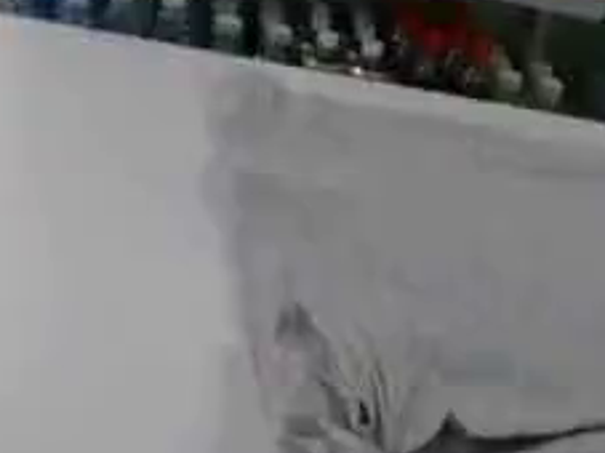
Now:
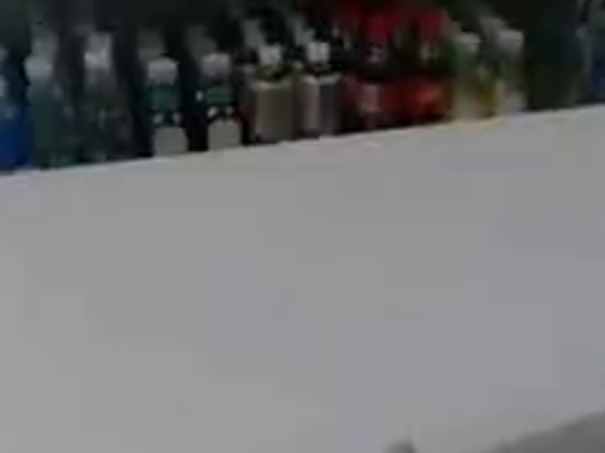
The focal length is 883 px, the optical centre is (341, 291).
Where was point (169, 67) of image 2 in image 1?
[235, 24]
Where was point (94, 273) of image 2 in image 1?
[45, 71]
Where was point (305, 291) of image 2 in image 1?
[188, 124]
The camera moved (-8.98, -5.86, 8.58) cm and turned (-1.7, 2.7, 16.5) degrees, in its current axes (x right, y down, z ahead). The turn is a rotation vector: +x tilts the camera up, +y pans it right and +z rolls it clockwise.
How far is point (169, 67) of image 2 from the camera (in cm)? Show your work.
In image 1: (235, 24)
Lens distortion: small
With the camera's turn undone = (235, 24) rotated by (1.7, -2.7, -16.5) degrees = (115, 41)
Disparity in x = 115 - 169 = -54 px
Pixels from centre = 115 - 341 = -226 px
Depth = (focal length × move right - pixels from centre × move ahead) / disparity = (883 × (-8.98) - (-226) × 8.58) / (-54) = (-7929.34 - (-1939.08)) / (-54) = -5990.26 / (-54) = 110.9 cm
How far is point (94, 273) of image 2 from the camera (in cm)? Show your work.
In image 1: (45, 71)
Lens distortion: small
With the camera's turn undone = (45, 71) rotated by (1.7, -2.7, -16.5) degrees = (-59, 141)
Disparity in x = -59 - 94 = -153 px
Pixels from centre = -59 - 341 = -400 px
Depth = (focal length × move right - pixels from centre × move ahead) / disparity = (883 × (-8.98) - (-400) × 8.58) / (-153) = (-7929.34 - (-3432)) / (-153) = -4497.34 / (-153) = 29.4 cm
